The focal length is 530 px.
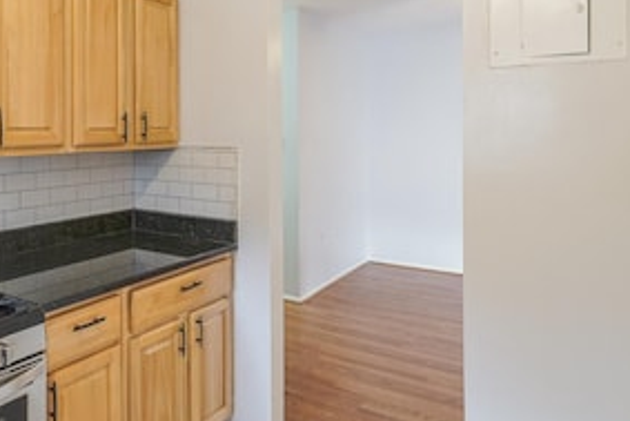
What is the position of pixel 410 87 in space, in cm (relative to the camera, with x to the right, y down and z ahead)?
(91, -133, 585)

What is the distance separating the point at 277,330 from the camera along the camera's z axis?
2.63 m

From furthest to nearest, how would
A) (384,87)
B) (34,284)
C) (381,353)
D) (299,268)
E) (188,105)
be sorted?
(384,87) → (299,268) → (381,353) → (188,105) → (34,284)

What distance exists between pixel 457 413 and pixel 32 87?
2684 millimetres

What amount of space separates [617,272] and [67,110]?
1.98 meters

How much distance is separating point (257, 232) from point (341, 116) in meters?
3.14

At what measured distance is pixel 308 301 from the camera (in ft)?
15.8

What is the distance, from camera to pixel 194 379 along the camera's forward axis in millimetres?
2368

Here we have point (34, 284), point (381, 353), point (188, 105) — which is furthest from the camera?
point (381, 353)

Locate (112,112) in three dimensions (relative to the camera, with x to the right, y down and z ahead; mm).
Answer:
(-911, -436, 2185)

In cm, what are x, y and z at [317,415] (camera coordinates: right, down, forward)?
(-5, 104, 305)

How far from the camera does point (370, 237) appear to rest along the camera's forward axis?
6.30 meters

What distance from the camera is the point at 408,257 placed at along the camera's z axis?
619cm

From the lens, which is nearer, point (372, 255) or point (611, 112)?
point (611, 112)

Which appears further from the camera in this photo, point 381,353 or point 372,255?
point 372,255

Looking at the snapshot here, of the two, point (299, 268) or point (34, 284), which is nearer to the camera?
point (34, 284)

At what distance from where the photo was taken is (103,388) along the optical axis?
1.87 m

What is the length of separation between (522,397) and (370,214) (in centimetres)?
415

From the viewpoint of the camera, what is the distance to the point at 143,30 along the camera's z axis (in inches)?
90.9

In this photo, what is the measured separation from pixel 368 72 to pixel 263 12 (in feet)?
12.2

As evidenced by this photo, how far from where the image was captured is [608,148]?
1.94 m

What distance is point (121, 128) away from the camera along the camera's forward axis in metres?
2.25

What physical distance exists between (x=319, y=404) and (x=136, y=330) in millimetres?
1447
